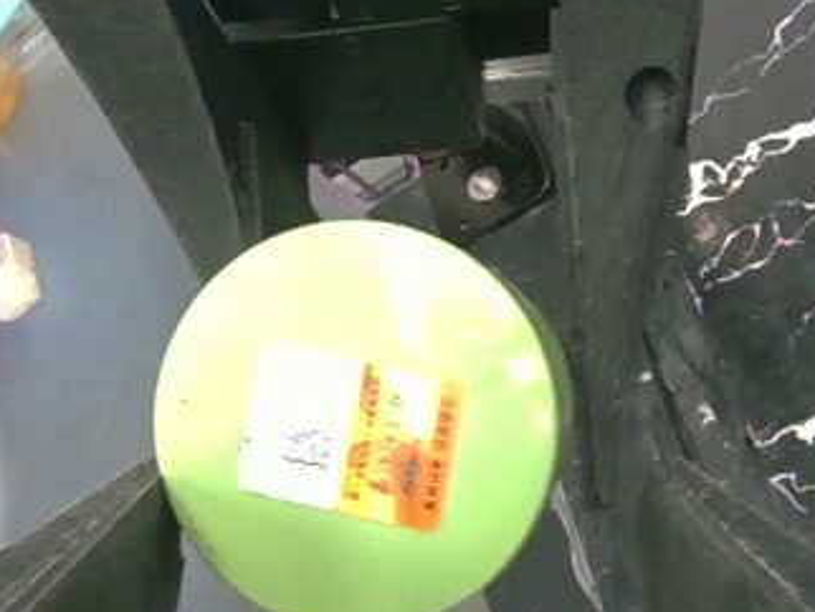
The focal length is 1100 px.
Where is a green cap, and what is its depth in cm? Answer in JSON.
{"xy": [363, 383], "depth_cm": 13.0}
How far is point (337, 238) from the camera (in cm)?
13.1
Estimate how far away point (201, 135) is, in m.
0.18
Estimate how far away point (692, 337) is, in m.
0.52
